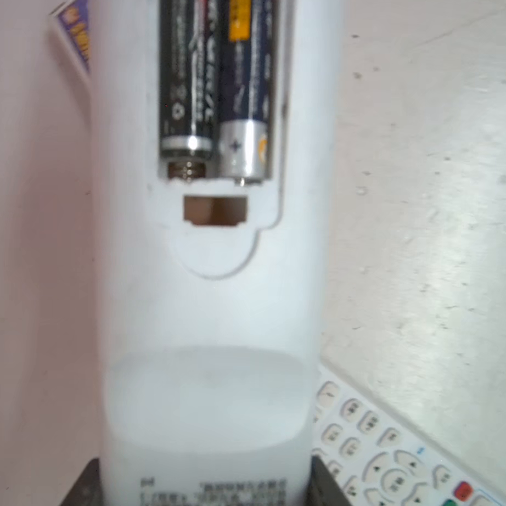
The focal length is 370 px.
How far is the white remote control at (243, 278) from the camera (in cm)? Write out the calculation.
True size ≈ 4.2 cm
Edges: (98, 278), (324, 278)
Size in the image = 324 - 98 = 226 px
Distance from the camera = focal length × true size / size in the image = 370 × 4.2 / 226 = 6.9 cm
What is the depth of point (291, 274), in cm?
6.7
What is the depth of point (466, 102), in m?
0.183
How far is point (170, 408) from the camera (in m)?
0.067
